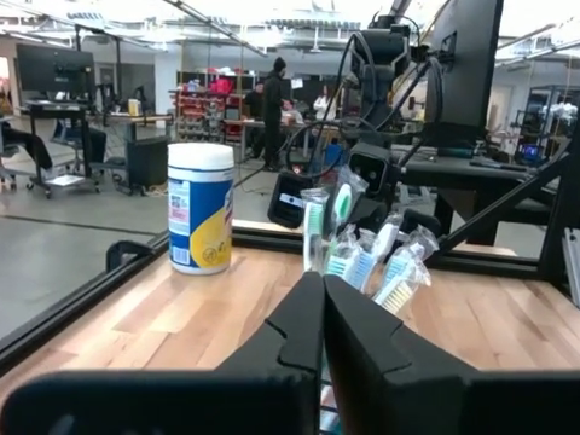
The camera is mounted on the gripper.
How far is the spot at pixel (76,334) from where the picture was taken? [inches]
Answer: 20.0 inches, roughly.
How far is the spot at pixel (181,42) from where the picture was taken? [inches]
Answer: 223.3 inches, roughly.
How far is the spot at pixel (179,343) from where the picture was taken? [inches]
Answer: 20.0 inches, roughly.
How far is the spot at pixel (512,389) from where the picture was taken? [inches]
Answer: 1.4 inches, roughly.
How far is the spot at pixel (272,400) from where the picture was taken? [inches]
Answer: 1.4 inches, roughly.
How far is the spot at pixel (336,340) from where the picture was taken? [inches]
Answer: 3.4 inches, roughly.
